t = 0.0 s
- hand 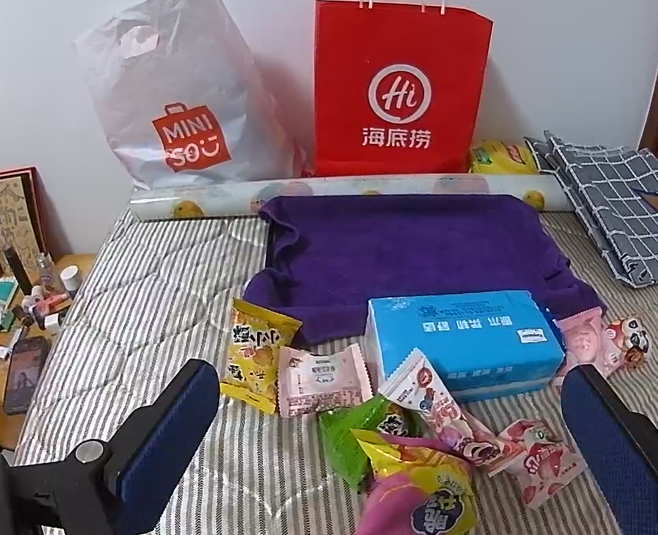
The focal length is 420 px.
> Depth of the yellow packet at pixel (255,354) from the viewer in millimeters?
320
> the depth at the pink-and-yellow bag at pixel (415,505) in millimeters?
209
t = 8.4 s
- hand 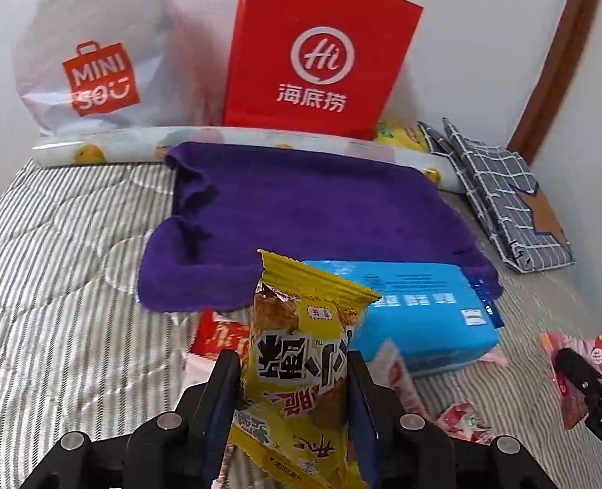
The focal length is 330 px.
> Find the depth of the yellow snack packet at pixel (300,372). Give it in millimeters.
93
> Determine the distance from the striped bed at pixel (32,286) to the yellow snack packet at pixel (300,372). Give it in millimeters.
261
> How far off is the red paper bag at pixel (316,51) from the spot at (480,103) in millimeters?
446
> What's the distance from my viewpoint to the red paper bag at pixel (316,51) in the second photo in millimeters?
380
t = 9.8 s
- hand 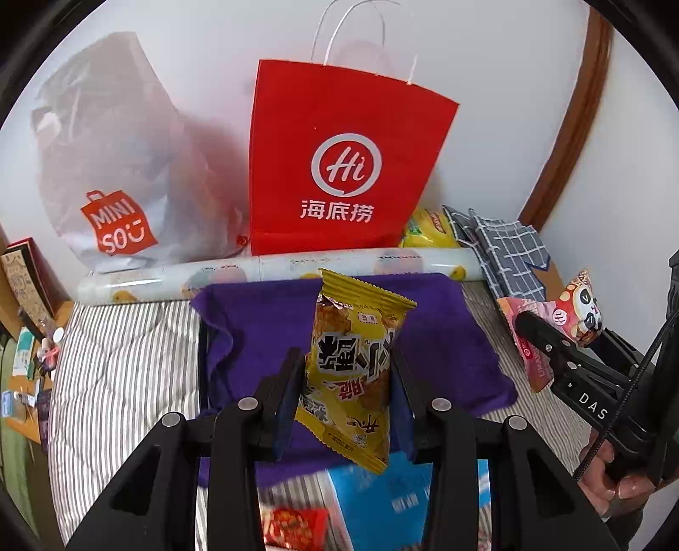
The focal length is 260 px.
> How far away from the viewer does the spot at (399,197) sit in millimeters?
329
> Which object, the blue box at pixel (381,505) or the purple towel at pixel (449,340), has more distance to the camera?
purple towel
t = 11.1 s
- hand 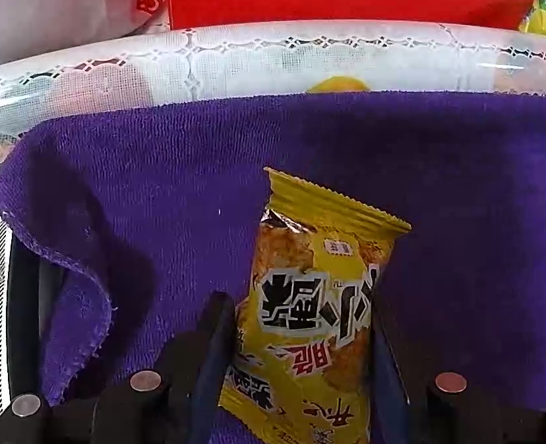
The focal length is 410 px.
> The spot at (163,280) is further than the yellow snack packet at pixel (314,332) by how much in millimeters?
51
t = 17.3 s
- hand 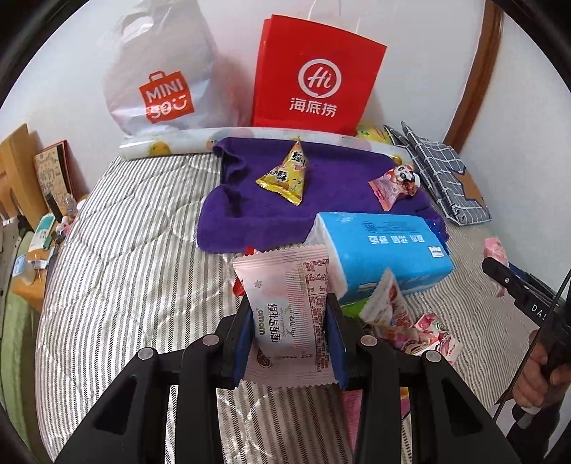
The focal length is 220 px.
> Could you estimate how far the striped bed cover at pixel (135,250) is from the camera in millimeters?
206
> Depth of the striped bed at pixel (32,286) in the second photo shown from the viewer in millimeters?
213
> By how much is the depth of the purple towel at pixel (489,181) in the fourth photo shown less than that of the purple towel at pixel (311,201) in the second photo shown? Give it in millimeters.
201
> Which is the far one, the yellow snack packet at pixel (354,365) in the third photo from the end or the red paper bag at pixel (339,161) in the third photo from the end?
red paper bag
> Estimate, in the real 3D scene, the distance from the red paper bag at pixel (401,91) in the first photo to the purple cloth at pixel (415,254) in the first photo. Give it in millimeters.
219
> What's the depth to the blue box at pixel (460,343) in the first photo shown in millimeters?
311
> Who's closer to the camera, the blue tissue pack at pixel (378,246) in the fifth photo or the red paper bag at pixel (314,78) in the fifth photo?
blue tissue pack
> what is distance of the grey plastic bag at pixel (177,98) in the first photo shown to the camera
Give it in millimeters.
460
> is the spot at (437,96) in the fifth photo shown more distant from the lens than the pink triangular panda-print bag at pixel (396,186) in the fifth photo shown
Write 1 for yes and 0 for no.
1
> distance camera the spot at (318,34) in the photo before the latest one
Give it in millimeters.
156
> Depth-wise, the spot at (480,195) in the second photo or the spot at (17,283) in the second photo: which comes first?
spot at (17,283) in the second photo
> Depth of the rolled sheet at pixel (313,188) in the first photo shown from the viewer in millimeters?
534
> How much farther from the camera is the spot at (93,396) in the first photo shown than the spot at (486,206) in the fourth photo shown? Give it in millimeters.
156
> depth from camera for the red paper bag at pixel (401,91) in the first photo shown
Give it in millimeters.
512
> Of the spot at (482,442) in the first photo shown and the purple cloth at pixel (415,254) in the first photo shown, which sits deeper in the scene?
purple cloth at pixel (415,254) in the first photo shown
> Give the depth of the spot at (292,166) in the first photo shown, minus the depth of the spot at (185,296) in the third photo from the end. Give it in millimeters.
321
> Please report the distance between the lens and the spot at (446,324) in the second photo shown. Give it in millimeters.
217
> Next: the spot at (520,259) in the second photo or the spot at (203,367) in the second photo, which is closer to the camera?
spot at (203,367) in the second photo
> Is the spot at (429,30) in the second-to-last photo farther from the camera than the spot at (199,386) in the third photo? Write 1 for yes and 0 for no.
0
